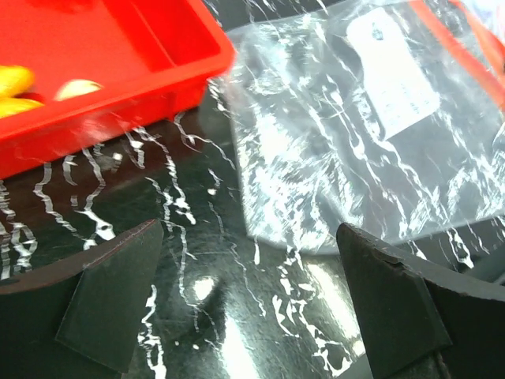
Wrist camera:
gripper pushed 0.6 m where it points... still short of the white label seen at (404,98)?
No.

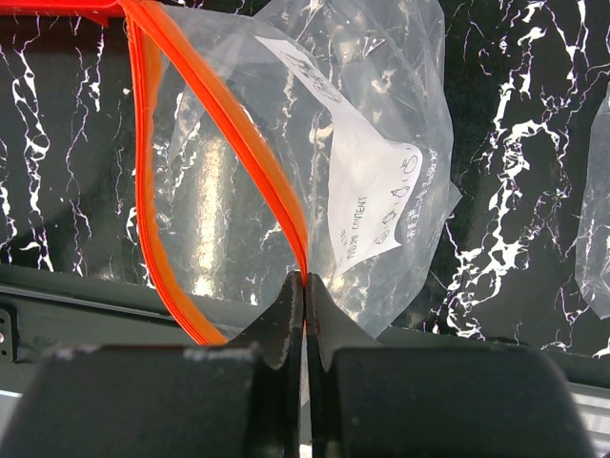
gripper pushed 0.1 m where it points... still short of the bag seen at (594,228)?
Yes.

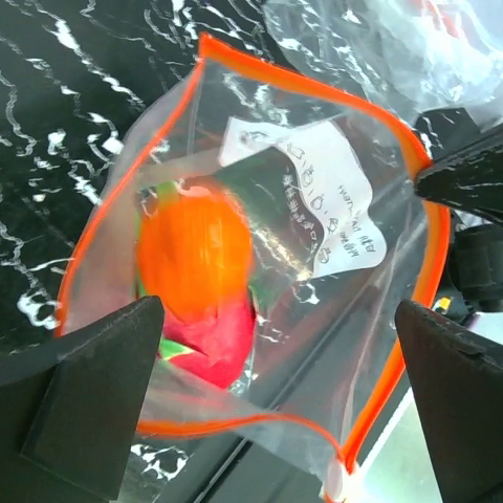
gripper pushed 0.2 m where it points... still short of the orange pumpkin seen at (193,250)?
No.

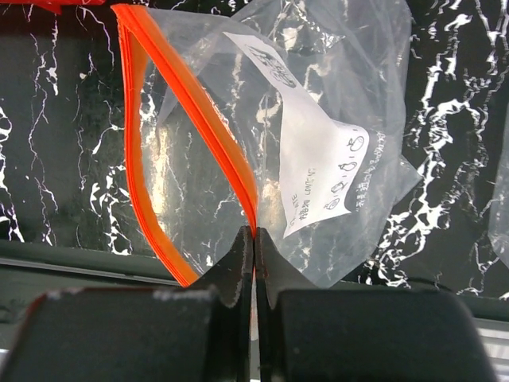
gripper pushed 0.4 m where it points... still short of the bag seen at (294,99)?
No.

